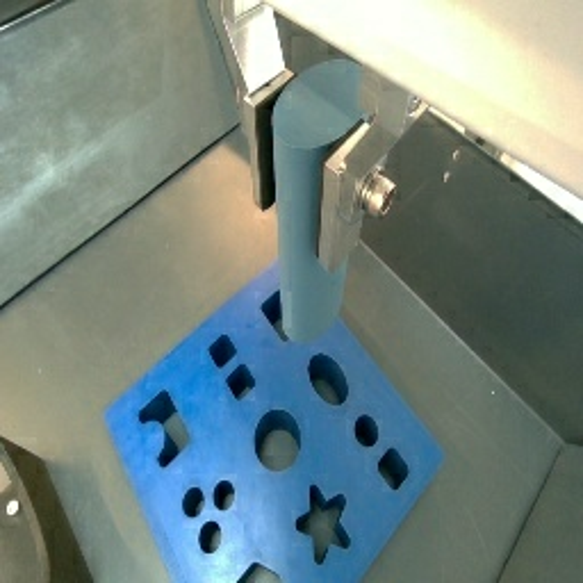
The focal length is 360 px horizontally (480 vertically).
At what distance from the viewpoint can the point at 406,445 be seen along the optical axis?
1.070 feet

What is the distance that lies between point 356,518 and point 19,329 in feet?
1.385

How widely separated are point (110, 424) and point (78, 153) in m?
0.255

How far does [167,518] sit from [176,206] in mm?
323

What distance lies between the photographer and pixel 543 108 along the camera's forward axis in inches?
2.22

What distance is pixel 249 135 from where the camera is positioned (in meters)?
0.133

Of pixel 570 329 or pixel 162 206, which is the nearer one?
pixel 570 329

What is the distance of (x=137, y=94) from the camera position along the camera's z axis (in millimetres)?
450

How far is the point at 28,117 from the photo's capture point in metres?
0.376

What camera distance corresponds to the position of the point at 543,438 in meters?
0.377

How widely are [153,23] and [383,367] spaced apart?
0.415 meters

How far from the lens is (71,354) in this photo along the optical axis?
1.369 feet

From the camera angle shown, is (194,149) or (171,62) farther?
(194,149)

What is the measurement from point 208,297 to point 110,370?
0.424ft

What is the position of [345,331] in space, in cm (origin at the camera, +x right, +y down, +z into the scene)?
(6.3, 3.2, 37.4)

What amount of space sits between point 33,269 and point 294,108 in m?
0.463

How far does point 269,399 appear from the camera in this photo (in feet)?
1.131

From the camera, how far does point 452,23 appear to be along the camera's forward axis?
2.44 inches

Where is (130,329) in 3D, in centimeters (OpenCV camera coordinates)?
(-18.8, 3.5, 43.1)

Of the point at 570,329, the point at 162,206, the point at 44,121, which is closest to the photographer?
the point at 570,329

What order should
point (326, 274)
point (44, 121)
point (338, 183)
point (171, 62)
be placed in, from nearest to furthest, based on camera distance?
point (338, 183)
point (326, 274)
point (44, 121)
point (171, 62)

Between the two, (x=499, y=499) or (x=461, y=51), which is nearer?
(x=461, y=51)

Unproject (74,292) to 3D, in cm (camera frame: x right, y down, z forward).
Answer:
(-27.0, 0.1, 45.2)
